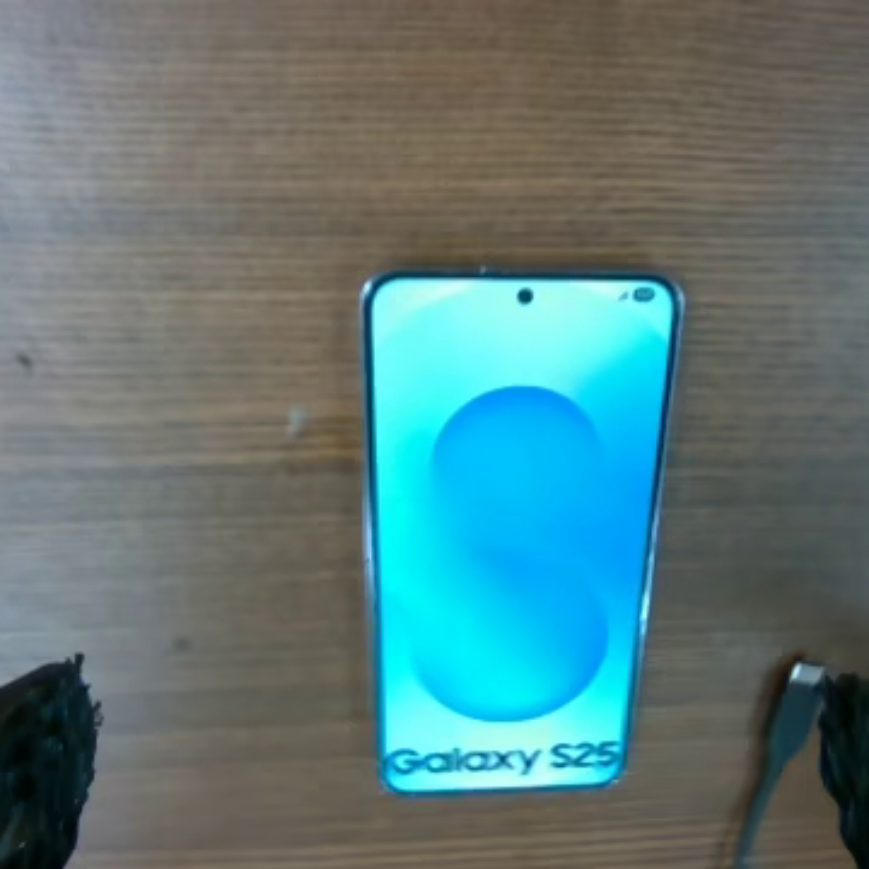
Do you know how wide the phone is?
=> Around 0.071 m.
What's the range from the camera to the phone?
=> Around 0.177 m.
